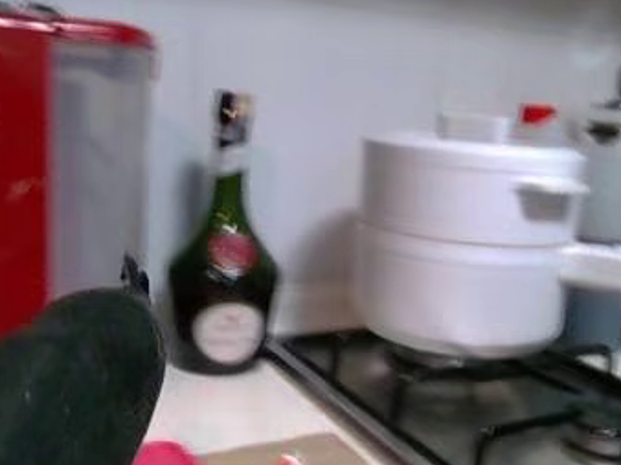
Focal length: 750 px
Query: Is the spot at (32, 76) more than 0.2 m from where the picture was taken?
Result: Yes
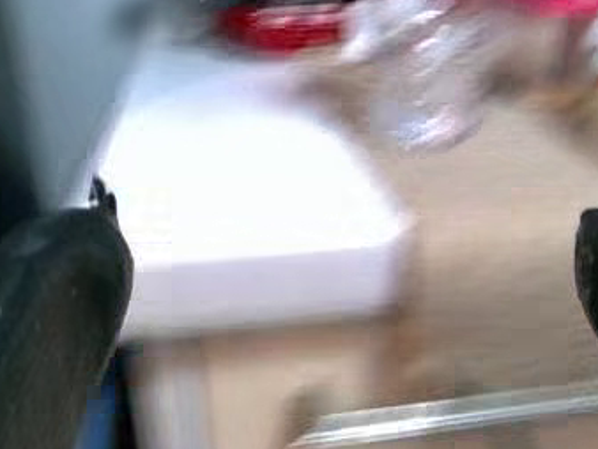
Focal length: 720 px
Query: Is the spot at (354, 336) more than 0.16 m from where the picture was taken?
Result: Yes
